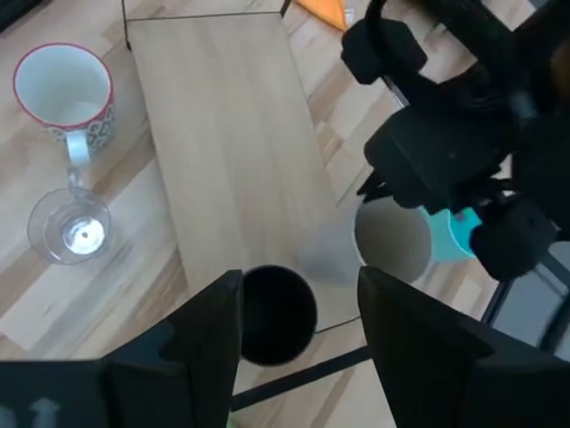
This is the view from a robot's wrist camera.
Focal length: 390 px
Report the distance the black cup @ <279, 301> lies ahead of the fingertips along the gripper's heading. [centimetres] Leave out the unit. 18.7
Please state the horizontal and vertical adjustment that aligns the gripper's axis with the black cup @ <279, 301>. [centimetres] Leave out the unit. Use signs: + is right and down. (0.3, 12.3)
